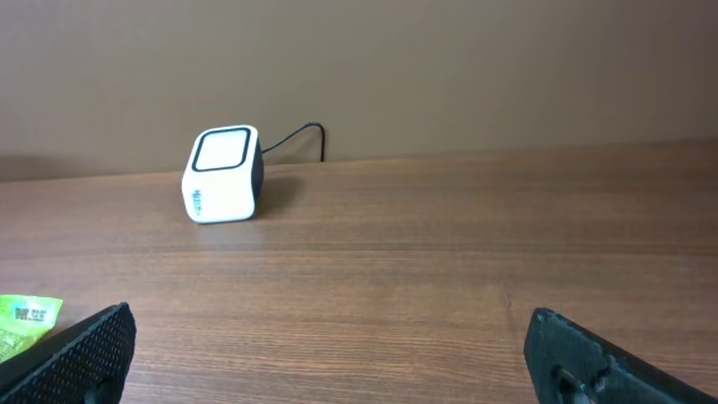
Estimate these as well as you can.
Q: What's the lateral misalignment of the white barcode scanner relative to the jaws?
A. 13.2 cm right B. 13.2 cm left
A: B
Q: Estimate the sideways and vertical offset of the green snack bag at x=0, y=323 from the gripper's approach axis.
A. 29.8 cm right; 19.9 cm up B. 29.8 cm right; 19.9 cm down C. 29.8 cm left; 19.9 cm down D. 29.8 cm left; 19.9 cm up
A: C
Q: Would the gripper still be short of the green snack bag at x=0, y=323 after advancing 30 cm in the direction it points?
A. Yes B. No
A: B
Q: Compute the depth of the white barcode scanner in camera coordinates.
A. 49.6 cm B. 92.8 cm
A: A
